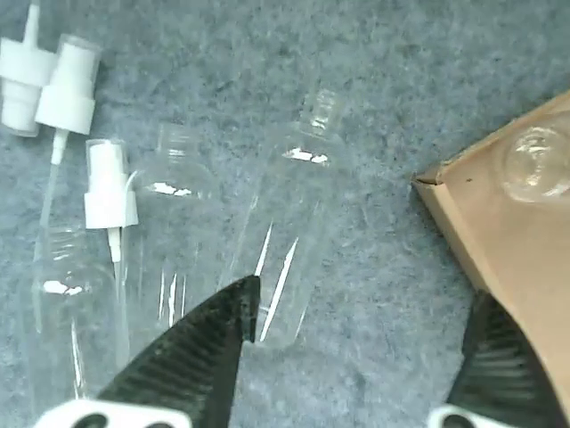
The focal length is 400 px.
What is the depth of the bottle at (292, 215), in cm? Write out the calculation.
Physical span ≈ 3.9 cm
Edges: (250, 203), (325, 226)
Apparent span = √((325 - 250)² + (226 - 203)²) = 78 px
Distance = focal length × physical span / apparent span = 400 × 3.9 / 78 = 20.0 cm
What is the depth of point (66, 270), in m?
0.211
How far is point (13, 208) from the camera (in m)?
0.209
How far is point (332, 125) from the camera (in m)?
0.194
